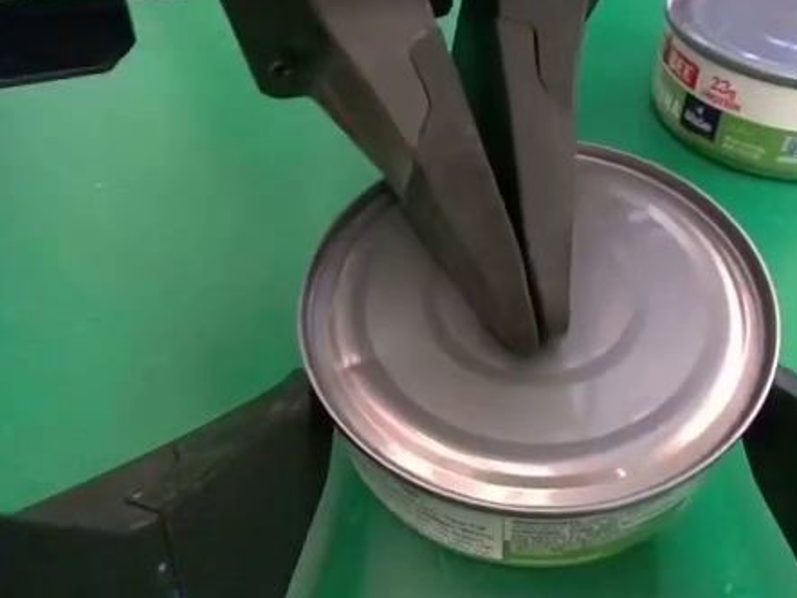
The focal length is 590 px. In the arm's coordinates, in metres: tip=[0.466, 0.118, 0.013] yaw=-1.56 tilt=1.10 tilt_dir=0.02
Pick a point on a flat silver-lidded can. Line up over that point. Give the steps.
Flat silver-lidded can: pixel (547, 357)
Spot straight below the gripper: (538, 389)
Error right in the image ~ 0.001 m
Error up in the image ~ -0.001 m
Image right, in the arm's axes = (cos(yaw), sin(yaw)) = (cos(-1.56), sin(-1.56)) = (0.011, -1.000)
Image up, in the arm's axes = (-sin(yaw), cos(yaw)) = (1.000, 0.011)
Move = error right * image right + error up * image up = 0.001 * (0.011, -1.000) + (-0.001) * (1.000, 0.011) = (-0.001, -0.001) m
New position = tip + move = (0.466, 0.118) + (-0.001, -0.001) = (0.465, 0.117) m
Distance to move = sqrt((-0.001)**2 + (-0.001)**2) = 0.001 m
Lined up to begin with (within 0.02 m)? 0.001 < 0.02, so yes
